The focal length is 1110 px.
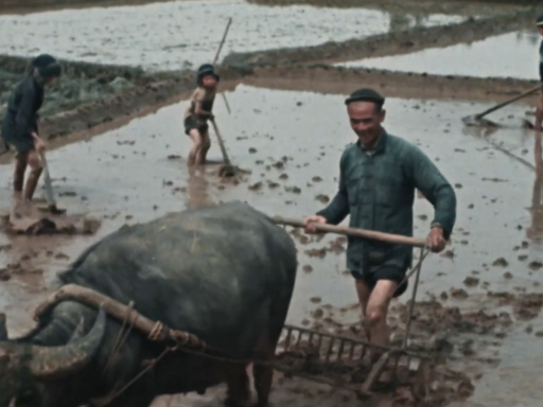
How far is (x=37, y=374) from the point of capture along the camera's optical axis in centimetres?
414

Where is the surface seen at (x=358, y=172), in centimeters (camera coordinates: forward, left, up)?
(590, -46, 17)

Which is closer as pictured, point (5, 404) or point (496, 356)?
point (5, 404)

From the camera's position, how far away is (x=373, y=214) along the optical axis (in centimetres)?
590

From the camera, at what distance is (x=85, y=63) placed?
18711 millimetres

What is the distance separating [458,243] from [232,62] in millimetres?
11660

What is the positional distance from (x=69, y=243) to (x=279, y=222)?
3.61m

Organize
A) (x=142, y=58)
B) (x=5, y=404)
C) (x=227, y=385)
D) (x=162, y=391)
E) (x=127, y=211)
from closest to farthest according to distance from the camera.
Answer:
(x=5, y=404) < (x=162, y=391) < (x=227, y=385) < (x=127, y=211) < (x=142, y=58)

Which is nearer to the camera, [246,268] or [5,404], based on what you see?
[5,404]

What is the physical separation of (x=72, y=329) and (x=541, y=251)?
5249 mm

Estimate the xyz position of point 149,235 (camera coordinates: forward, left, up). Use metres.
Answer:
(5.09, 0.56, -0.15)

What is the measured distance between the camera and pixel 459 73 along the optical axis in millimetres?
19183

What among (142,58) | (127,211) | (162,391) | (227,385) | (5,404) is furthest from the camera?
(142,58)

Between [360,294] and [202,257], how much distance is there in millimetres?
1269

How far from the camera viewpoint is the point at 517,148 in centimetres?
1326

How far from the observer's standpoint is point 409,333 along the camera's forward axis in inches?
271

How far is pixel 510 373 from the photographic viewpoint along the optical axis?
6.40 meters

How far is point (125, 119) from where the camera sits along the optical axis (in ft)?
49.1

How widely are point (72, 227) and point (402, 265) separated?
4047mm

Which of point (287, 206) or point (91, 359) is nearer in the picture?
point (91, 359)

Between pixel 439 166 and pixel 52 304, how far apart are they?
318 inches

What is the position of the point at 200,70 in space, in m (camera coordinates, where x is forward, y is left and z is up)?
(11.44, 0.73, 1.38)

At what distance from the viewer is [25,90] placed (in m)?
9.78
